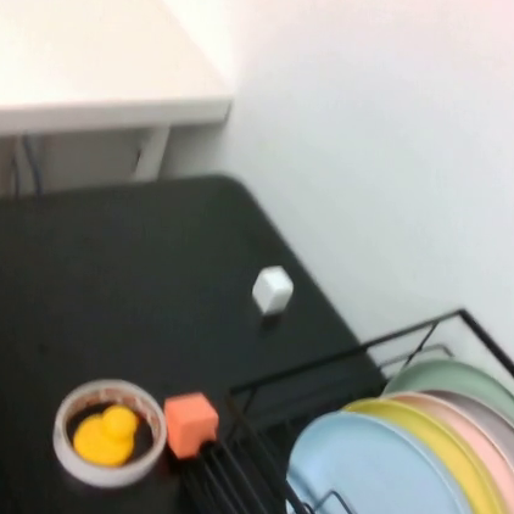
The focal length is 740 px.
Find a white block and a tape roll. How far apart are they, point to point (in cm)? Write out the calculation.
White block: at (272, 291), depth ≈ 80.5 cm
Tape roll: at (99, 391), depth ≈ 66.5 cm
Difference across the image ≈ 17.3 cm
Depth difference = 80.5 − 66.5 = 14.0 cm
Total distance = √(difference across the image² + depth difference²) = √(17.3² + 14.0²) = 22.3 cm
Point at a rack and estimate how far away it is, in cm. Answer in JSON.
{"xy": [239, 491], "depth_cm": 65.3}
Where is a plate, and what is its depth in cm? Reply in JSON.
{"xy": [409, 504], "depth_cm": 54.3}
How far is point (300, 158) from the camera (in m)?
0.905
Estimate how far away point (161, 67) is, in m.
1.005
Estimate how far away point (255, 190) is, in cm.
98.8
